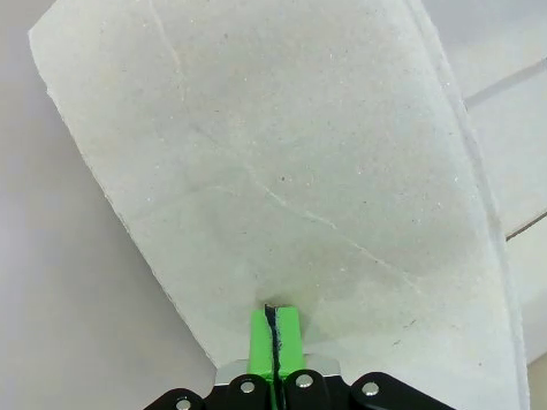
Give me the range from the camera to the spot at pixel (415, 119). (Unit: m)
0.113 meters.
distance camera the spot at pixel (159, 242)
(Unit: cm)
15.3 centimeters.
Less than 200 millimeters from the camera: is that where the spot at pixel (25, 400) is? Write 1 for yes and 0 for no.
0
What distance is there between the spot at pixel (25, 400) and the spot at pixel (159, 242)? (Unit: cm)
20.8 centimeters.
